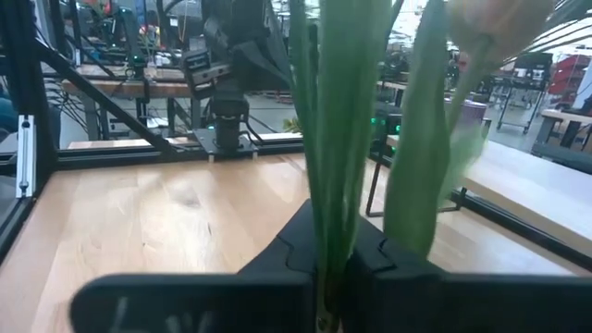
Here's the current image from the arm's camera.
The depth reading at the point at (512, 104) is 134.3 inches.
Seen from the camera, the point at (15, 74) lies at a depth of 19.5 inches.
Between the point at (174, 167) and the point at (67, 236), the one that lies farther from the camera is the point at (174, 167).
